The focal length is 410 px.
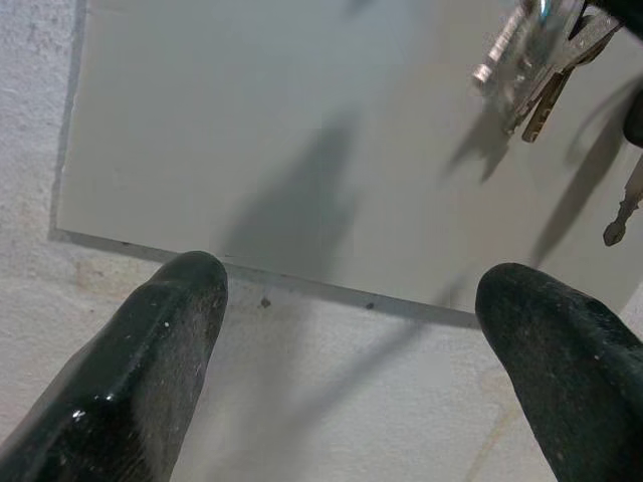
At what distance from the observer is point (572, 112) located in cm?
18.0

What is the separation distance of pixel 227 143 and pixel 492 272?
0.351 ft

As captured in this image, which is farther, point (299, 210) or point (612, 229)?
point (612, 229)

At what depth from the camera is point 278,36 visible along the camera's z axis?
145mm

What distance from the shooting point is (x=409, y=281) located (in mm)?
205

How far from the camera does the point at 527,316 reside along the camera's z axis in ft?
0.272

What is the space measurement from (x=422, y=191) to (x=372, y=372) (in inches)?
4.27

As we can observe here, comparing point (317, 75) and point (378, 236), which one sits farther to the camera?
point (378, 236)

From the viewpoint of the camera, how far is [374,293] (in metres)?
0.206

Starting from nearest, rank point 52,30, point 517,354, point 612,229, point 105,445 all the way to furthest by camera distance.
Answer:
point 105,445 → point 517,354 → point 52,30 → point 612,229

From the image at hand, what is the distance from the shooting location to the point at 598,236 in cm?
21.6

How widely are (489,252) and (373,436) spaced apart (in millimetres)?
137

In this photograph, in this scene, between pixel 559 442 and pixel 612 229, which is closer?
pixel 559 442

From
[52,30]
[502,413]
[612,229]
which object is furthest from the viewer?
[502,413]

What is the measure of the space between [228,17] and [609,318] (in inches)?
5.53

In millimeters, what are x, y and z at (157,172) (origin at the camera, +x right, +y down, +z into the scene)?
(-64, -26, 157)

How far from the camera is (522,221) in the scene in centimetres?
20.2

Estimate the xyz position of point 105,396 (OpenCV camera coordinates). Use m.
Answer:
(-0.029, 0.021, 0.055)

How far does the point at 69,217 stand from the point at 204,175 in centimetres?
5.5

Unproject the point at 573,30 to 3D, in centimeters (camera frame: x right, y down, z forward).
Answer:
(10.0, -8.4, 16.3)

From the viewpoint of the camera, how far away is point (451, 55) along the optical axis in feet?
0.523

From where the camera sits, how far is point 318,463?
10.05 inches

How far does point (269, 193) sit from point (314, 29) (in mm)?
64
